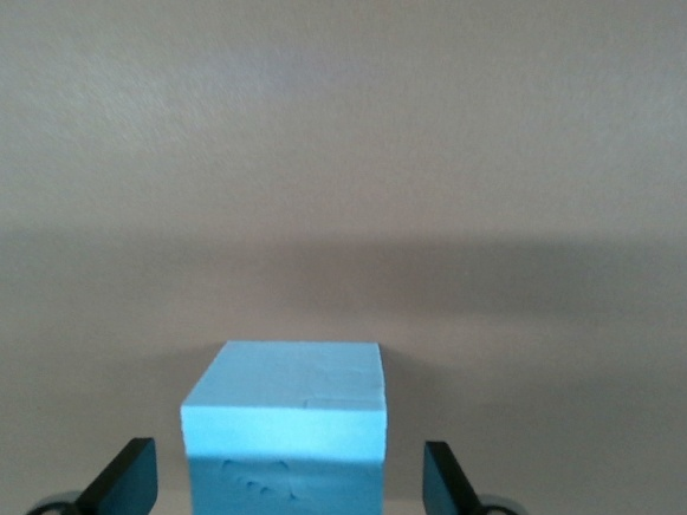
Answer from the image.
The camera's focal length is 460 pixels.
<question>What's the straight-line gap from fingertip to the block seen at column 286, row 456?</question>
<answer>35 mm</answer>
